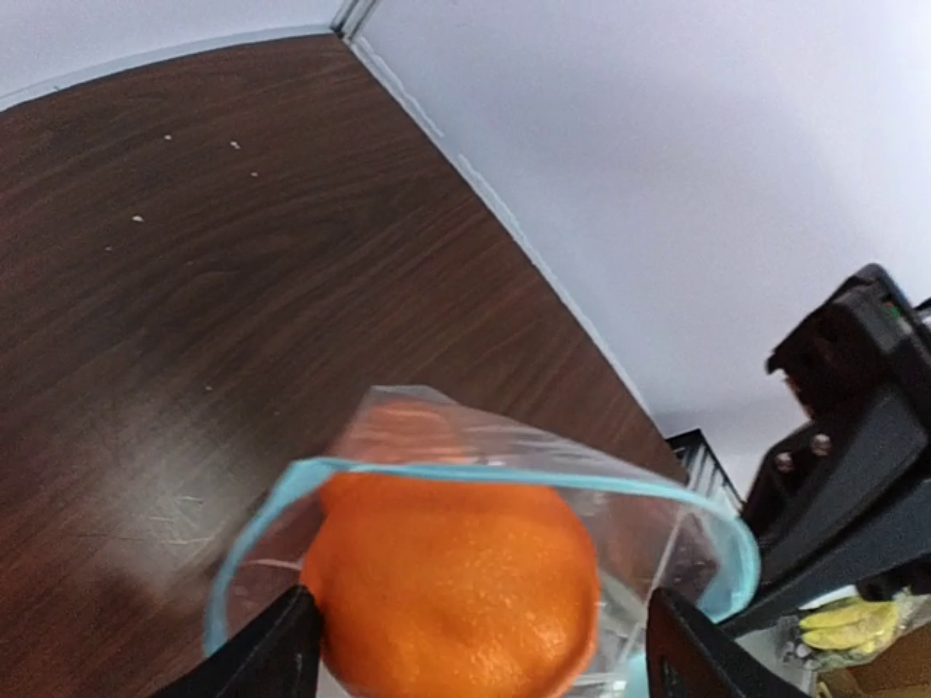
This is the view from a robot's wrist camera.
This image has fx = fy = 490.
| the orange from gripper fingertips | 1.5 centimeters |
